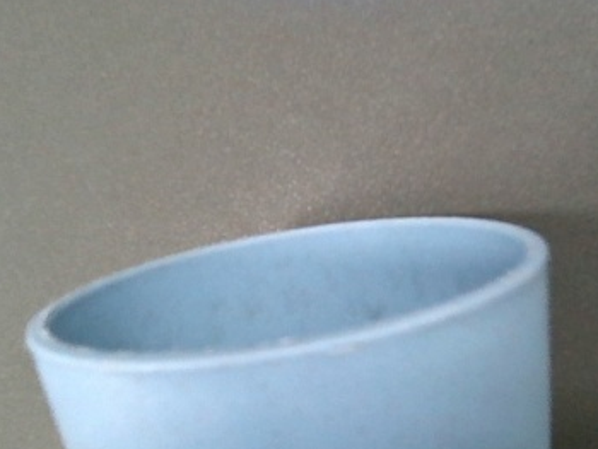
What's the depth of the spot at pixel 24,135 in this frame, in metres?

0.174 metres

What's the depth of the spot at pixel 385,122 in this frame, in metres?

0.138 metres

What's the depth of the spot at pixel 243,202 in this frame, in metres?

0.156 metres

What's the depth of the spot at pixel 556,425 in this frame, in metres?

0.133 metres

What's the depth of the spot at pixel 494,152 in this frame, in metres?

0.130 metres

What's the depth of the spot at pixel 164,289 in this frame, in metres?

0.138 metres

